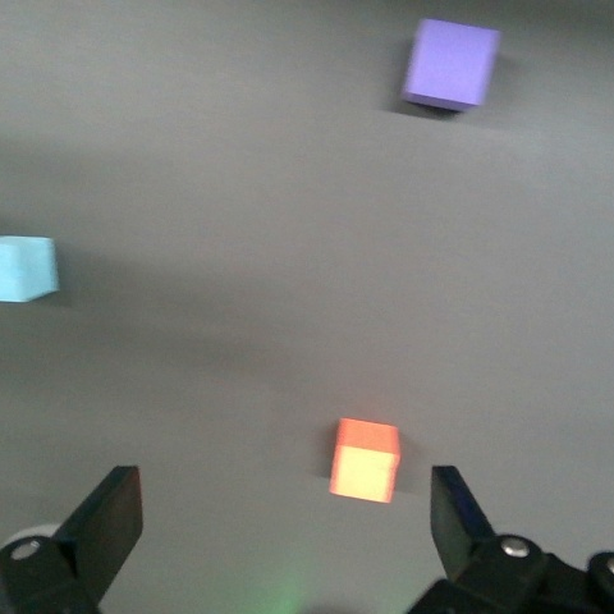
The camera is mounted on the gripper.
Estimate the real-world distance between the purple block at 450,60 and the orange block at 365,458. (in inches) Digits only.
15.5
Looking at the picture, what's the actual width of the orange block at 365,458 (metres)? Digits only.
0.071
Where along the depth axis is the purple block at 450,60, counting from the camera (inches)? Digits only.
16.5
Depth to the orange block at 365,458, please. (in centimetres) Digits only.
53.1
